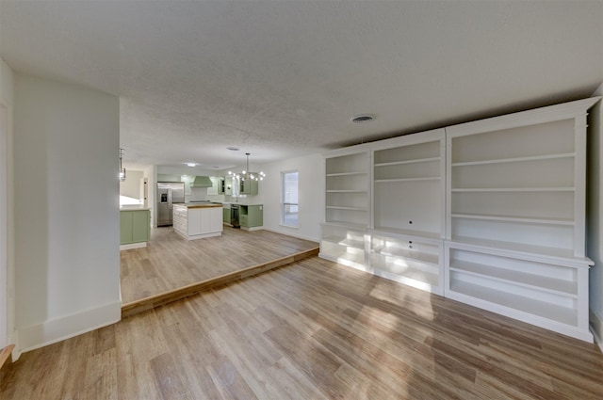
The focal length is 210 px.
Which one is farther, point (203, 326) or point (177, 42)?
point (203, 326)

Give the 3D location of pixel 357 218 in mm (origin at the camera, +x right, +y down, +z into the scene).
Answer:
(1191, 400, 4406)

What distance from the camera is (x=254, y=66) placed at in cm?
163

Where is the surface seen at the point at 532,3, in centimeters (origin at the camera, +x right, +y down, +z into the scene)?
(121, -103, 109)

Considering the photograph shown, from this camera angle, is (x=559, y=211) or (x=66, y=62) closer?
(x=66, y=62)

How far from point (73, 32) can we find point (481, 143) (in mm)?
4265

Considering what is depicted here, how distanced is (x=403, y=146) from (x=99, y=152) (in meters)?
4.04

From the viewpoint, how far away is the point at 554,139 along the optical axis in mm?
2451

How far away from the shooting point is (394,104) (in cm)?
235

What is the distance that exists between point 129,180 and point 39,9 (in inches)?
385

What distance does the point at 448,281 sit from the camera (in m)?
2.78

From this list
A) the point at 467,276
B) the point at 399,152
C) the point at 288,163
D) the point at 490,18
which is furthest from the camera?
the point at 288,163

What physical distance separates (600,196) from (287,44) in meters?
3.13

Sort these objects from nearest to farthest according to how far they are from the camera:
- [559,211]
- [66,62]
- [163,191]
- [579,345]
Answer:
[66,62]
[579,345]
[559,211]
[163,191]

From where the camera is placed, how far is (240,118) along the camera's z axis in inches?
109

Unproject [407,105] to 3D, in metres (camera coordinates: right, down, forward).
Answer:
(1.22, -1.09, 2.39)

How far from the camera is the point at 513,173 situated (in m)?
2.65

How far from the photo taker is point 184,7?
1.10 metres

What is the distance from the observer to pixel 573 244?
2.22m

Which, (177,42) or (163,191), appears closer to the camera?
(177,42)

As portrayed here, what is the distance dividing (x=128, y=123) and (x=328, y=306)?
371 cm

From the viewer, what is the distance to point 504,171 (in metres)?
2.71

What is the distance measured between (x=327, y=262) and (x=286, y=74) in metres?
3.44
